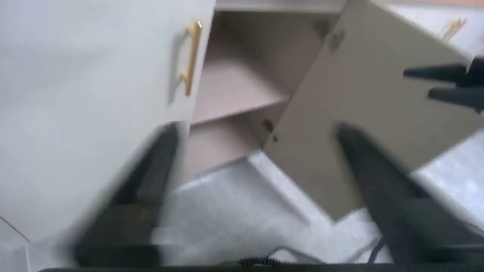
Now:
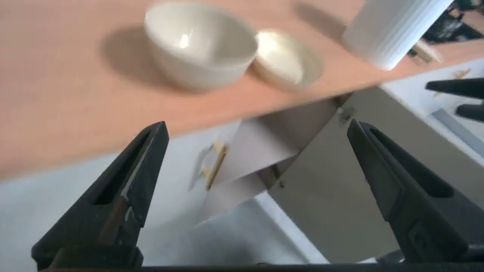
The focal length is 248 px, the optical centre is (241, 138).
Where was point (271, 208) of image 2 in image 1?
[267, 171]
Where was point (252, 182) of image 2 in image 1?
[245, 140]
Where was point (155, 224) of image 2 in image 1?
[136, 147]
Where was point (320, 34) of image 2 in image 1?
out of view
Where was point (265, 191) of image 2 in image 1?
[259, 150]
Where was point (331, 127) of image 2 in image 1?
[321, 59]
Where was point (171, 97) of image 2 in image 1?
out of view
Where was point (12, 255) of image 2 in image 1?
out of view
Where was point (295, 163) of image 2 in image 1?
[287, 110]
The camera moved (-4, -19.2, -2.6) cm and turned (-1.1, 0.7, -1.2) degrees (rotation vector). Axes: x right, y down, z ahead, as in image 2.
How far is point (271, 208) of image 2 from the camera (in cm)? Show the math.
In image 1: (267, 171)
Lens distortion: small
Corrected for the turn = (267, 171) rotated by (1.1, -0.7, 1.2) degrees = (263, 167)
Shift in y = 167 - 208 = -41 px
Pixels from centre = 167 - 138 = 29 px
Depth = (focal length * move down - pixels from centre * move ahead) / shift = (248 * (-19.2) - 29 * (-2.6)) / (-41) = (-4761.6 - (-75.4)) / (-41) = -4686.2 / (-41) = 114.3 cm
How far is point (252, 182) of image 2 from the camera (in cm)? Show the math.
In image 1: (245, 140)
Lens distortion: small
Corrected for the turn = (245, 140) rotated by (1.1, -0.7, 1.2) degrees = (242, 135)
Shift in y = 135 - 182 = -47 px
Pixels from centre = 135 - 138 = -3 px
Depth = (focal length * move down - pixels from centre * move ahead) / shift = (248 * (-19.2) - (-3) * (-2.6)) / (-47) = (-4761.6 - 7.8) / (-47) = -4769.4 / (-47) = 101.5 cm
